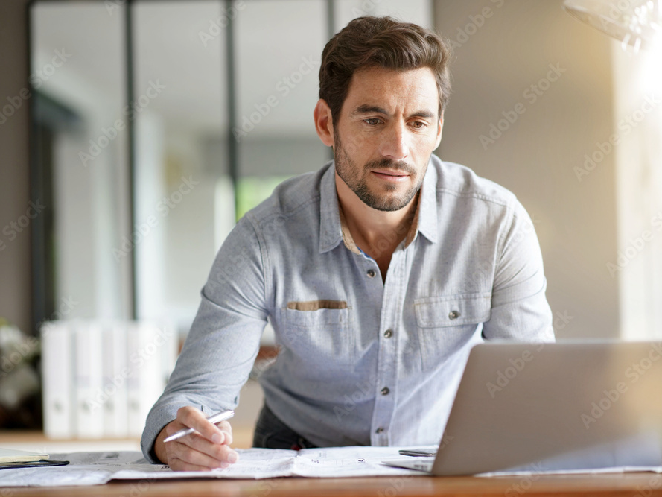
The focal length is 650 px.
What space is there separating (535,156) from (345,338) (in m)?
1.33

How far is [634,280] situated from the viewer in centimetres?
252

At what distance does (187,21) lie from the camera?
2874mm

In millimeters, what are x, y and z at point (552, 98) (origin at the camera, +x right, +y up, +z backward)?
(824, 558, -2431)

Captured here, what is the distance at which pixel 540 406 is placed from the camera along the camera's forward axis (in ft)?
2.88

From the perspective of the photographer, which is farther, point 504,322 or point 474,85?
point 474,85

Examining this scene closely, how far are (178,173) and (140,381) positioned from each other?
0.96 metres

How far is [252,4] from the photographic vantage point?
2861mm

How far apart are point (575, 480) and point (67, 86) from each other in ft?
8.93

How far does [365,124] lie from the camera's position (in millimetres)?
1423

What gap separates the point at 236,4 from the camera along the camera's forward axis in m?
2.87

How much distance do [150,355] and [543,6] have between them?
2015 millimetres

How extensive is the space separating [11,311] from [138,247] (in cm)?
62

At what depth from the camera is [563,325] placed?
2363 mm

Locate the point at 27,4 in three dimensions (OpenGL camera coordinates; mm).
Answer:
(-1354, 1091, -2866)

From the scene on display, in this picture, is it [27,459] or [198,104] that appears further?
[198,104]

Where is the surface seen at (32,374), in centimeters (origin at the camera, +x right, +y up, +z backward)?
(-121, -51, -259)

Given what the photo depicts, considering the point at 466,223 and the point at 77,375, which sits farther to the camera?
the point at 77,375

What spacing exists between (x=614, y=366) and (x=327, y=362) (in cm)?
72

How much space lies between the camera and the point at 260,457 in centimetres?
113

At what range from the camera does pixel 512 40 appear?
2434 millimetres

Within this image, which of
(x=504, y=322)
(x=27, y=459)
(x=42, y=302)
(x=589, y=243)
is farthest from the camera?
(x=42, y=302)

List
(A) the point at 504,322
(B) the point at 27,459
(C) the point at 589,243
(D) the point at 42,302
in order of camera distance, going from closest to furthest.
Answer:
(B) the point at 27,459 < (A) the point at 504,322 < (C) the point at 589,243 < (D) the point at 42,302
